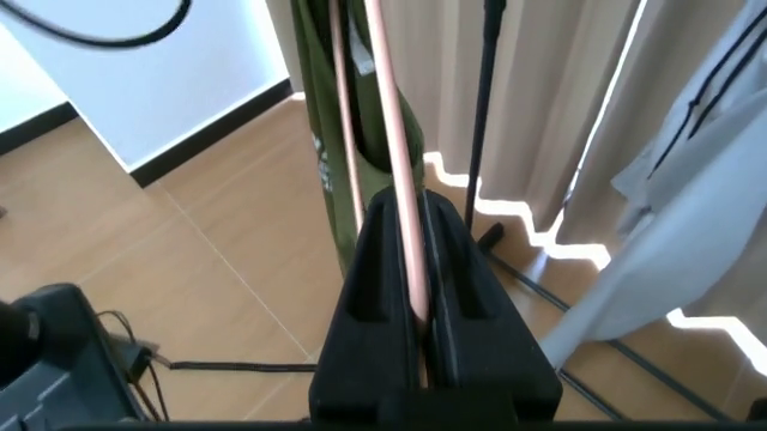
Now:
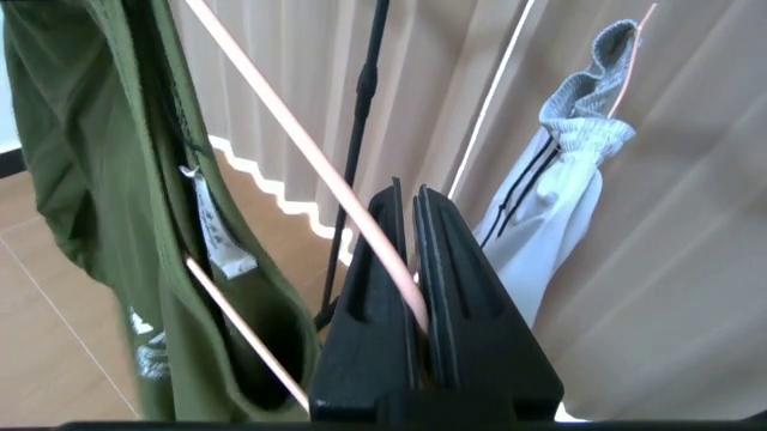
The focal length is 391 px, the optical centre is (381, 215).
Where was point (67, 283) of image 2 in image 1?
[237, 249]
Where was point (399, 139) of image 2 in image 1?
[531, 60]
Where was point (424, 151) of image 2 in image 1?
[563, 68]
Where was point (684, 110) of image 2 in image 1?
out of view
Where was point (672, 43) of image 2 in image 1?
out of view
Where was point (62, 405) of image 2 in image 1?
[251, 348]
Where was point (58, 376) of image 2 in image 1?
[244, 325]
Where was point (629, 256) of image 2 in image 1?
out of view
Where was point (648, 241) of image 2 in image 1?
out of view
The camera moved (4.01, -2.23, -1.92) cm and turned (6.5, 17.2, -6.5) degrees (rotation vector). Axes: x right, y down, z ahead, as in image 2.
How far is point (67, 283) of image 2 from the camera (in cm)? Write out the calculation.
Same point in image 1: (237, 249)
Lens distortion: small
With the camera's turn undone = (237, 249) rotated by (-6.5, -17.2, 6.5) degrees = (71, 278)
Shift in y = 278 - 283 = -5 px, too small to triangulate
Depth ~ 111.0 cm
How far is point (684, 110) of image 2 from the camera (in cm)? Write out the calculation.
Same point in image 1: out of view, so can't triangulate
Depth ~ 54.8 cm
